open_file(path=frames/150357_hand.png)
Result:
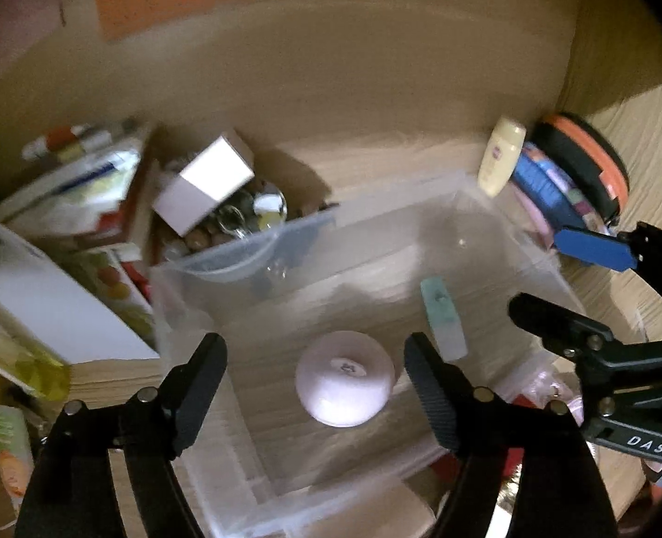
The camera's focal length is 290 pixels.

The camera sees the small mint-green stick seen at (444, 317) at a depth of 20.6 centimetres.
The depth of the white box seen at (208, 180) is 16.8 centimetres.
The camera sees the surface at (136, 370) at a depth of 18.9 centimetres.
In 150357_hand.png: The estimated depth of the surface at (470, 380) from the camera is 19.3 centimetres.
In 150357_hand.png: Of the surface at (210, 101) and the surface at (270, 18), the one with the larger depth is the surface at (210, 101).
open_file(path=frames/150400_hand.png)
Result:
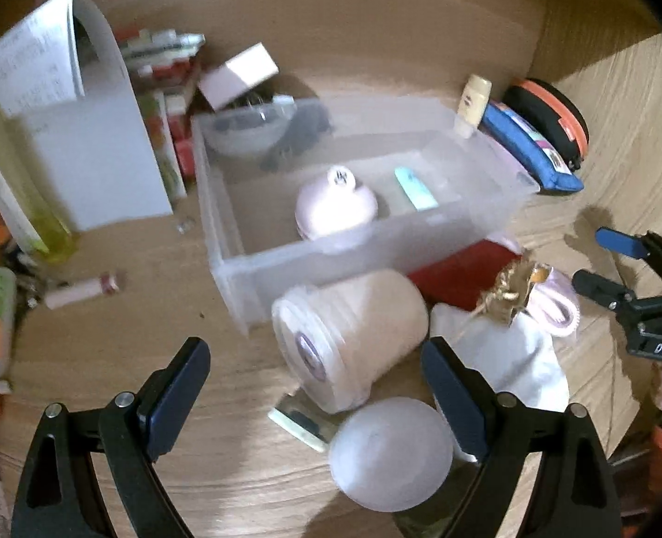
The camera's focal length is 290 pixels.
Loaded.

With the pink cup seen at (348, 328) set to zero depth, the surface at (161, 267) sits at 7.9 centimetres.
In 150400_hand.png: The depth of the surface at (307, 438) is 12.4 centimetres.
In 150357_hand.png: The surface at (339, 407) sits 14.7 centimetres from the camera.
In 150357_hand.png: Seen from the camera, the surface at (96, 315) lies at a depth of 13.8 centimetres.
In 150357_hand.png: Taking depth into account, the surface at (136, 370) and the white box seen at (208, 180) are 16.8 centimetres apart.
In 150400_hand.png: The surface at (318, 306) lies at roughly 12.4 centimetres from the camera.
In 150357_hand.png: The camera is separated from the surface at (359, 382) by 15.1 centimetres.
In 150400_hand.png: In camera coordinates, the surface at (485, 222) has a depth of 20.1 centimetres.
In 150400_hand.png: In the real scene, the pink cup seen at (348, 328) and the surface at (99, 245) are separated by 24.3 centimetres, point to point.
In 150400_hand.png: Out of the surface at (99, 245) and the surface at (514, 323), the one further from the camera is the surface at (99, 245).
